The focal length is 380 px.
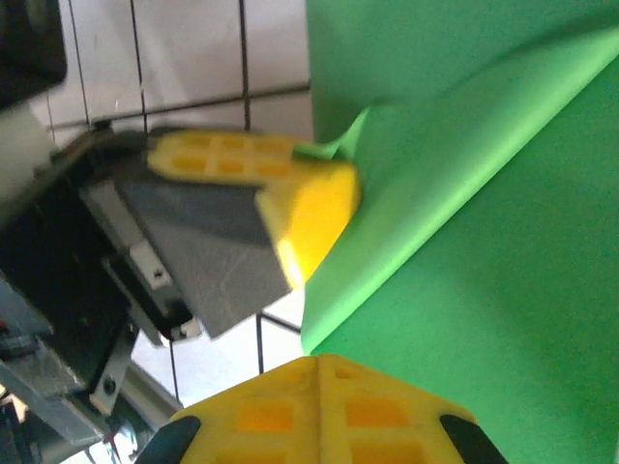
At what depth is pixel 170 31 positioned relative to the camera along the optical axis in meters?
0.195

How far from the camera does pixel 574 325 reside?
0.310ft

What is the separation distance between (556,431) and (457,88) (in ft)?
0.317

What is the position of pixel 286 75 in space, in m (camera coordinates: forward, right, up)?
(0.146, -0.009, 0.061)

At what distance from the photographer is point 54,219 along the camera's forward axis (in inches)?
3.65

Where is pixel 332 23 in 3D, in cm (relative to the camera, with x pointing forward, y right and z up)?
(12.7, 0.8, 7.1)

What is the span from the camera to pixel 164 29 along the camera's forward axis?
19.8 cm

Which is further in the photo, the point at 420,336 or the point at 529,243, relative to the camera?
the point at 420,336

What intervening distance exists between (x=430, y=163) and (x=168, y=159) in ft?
0.246

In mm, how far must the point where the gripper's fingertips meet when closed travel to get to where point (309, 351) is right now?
61

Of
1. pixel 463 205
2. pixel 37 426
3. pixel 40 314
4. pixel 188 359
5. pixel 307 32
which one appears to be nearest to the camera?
pixel 40 314

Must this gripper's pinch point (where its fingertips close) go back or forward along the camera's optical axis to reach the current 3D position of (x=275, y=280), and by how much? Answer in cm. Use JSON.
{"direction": "forward", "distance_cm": 2.0}

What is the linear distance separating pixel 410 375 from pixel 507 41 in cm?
10.4

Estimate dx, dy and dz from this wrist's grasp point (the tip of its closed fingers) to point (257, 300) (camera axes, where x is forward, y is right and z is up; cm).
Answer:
(2.3, -1.8, 1.5)

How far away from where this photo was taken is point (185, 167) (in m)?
0.106

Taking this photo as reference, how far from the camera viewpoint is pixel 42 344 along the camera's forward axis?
3.40 inches

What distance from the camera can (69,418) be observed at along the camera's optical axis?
0.100 m

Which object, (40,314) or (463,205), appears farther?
(463,205)

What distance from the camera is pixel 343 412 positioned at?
66 mm

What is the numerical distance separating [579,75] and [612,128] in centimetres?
1.3

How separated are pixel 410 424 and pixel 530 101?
76mm

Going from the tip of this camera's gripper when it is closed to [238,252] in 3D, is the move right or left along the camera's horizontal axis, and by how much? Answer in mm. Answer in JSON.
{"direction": "left", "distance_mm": 22}

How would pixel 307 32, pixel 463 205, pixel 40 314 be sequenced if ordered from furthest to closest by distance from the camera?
1. pixel 307 32
2. pixel 463 205
3. pixel 40 314

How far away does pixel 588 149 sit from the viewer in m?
0.086

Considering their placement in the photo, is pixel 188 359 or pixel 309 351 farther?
pixel 188 359

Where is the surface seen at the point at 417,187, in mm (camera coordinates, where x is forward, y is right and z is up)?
(112, 32, 14)
